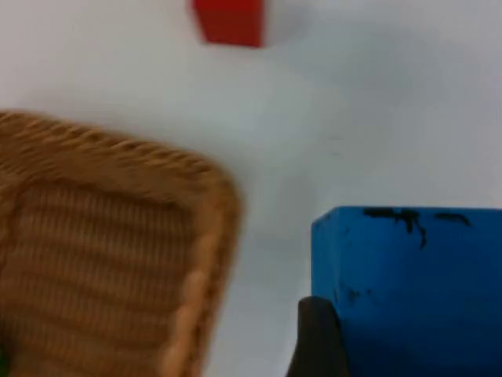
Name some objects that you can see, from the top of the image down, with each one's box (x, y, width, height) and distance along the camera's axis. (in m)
1. red block: [191, 0, 73, 47]; 0.343 m
2. brown wicker basket: [0, 112, 240, 265]; 0.332 m

